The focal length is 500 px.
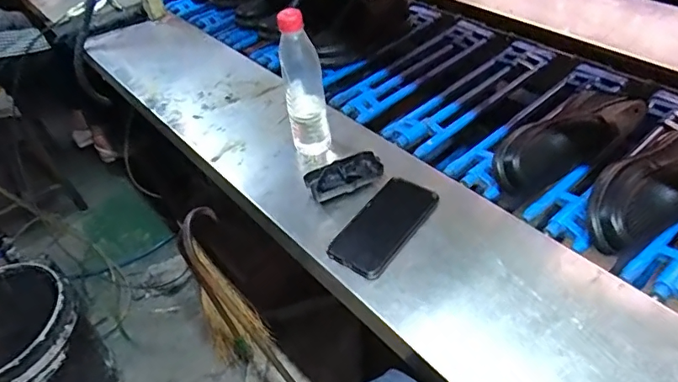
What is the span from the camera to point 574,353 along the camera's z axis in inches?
20.22

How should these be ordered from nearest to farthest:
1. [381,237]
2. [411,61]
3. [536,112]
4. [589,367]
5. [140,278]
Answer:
[589,367]
[381,237]
[536,112]
[411,61]
[140,278]

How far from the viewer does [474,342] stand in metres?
0.54

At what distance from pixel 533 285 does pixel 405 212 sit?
0.605 ft

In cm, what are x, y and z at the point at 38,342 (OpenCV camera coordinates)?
(-63.0, 31.6, 103.8)

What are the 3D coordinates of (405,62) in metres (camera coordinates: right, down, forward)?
(0.142, -0.272, 1.050)

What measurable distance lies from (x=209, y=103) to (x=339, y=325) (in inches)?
33.06

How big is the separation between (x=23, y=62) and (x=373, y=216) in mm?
1453

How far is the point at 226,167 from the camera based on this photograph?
2.648 feet

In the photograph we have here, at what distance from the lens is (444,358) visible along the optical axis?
0.53 meters

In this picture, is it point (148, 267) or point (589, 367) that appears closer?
point (589, 367)

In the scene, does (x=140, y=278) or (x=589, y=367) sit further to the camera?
(x=140, y=278)

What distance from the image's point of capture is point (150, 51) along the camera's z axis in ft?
3.73

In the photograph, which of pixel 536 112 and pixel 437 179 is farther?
pixel 536 112

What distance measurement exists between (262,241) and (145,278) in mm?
392

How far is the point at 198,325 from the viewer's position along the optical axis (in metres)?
1.45

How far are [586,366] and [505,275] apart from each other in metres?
0.13

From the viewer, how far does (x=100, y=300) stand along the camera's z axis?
5.260 ft

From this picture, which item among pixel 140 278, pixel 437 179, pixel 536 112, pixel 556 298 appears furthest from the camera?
pixel 140 278

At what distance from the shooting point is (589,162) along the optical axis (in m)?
0.77

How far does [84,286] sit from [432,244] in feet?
4.49

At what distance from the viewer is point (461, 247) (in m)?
0.63

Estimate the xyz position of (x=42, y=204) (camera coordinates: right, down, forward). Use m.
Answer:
(-1.073, 0.047, 1.793)
